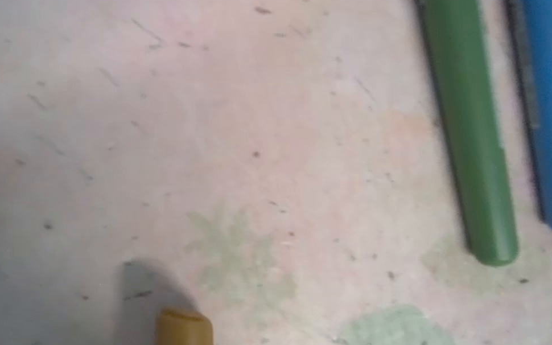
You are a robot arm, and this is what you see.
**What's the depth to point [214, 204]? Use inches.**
I'd estimate 3.6 in.

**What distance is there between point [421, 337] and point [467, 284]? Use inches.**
Around 0.8 in, point to point.

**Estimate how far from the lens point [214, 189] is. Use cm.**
Estimated at 9.1 cm.

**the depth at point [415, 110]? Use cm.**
Approximately 11.4 cm.

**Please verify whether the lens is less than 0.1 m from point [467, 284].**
no

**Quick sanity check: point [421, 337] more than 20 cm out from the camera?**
no

